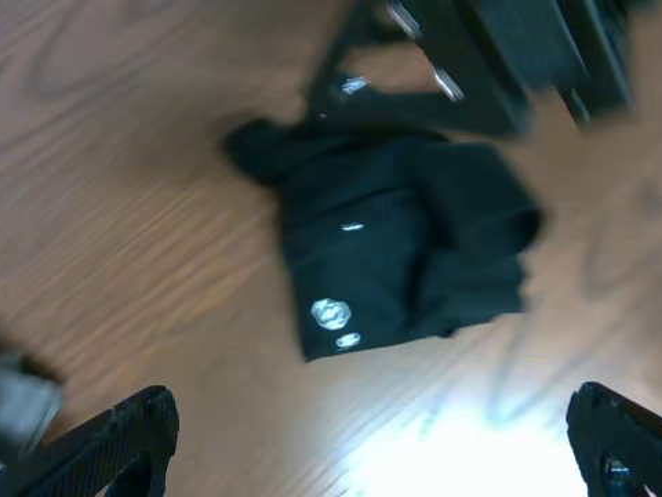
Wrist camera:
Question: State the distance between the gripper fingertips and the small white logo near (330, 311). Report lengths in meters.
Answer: Around 0.225m.

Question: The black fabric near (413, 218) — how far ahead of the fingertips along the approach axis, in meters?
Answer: Around 0.216m.

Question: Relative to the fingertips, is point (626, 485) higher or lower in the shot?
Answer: Lower.

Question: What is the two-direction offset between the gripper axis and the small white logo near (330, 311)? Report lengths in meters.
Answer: 0.031m left; 0.107m down.

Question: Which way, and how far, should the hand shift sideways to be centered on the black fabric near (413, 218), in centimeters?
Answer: 2.7cm right.

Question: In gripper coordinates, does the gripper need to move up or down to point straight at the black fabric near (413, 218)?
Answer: Down.

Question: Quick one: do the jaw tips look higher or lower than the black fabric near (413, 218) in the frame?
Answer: Lower.

